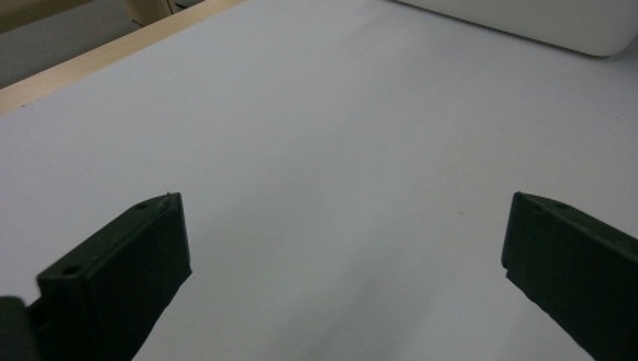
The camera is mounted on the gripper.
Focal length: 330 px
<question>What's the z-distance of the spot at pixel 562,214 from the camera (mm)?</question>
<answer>Looks like 78 millimetres.</answer>
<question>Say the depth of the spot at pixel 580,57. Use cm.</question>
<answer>It's about 29.7 centimetres away.</answer>
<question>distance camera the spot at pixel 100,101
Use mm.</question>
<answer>Estimated at 292 millimetres.</answer>
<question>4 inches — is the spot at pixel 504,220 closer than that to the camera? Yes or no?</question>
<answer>no</answer>
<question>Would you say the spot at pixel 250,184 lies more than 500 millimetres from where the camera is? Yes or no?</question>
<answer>no</answer>
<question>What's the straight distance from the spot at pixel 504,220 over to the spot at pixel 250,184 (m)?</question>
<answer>roughly 0.165 metres</answer>
